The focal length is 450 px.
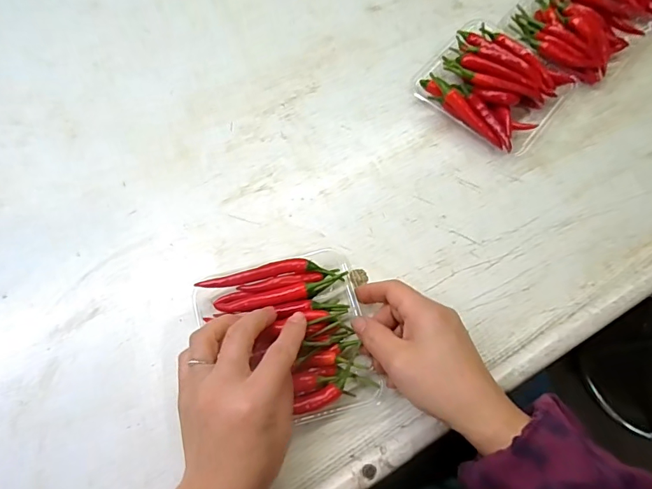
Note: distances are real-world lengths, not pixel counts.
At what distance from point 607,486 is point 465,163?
0.924 feet

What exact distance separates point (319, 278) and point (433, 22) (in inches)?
13.00

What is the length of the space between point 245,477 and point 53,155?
337 millimetres

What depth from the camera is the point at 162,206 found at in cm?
39.8

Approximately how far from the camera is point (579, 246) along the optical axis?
1.393 feet

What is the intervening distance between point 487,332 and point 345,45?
323mm

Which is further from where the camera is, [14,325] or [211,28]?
[211,28]

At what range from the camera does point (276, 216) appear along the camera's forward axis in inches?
15.85

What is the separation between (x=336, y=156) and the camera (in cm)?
42.9

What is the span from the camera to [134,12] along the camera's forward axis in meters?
0.47

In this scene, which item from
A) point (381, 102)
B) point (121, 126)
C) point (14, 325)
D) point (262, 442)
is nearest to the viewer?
point (262, 442)

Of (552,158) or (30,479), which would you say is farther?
(552,158)

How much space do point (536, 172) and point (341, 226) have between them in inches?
7.80

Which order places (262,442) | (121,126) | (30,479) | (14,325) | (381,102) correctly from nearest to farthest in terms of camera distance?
(262,442)
(30,479)
(14,325)
(121,126)
(381,102)

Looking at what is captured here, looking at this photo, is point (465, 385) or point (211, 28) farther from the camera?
point (211, 28)

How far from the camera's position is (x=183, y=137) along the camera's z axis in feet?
1.38

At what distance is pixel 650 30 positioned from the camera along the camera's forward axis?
510mm

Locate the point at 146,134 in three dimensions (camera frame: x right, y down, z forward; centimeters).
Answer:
(-17.4, -10.6, 41.9)

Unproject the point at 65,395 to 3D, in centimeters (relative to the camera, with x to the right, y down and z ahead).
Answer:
(-20.5, 11.8, 33.5)

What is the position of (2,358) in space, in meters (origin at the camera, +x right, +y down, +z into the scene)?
(-0.261, 0.092, 0.339)

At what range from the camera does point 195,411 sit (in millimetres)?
287

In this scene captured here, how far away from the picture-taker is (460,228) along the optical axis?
1.367ft

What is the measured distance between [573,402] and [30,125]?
51.10 inches
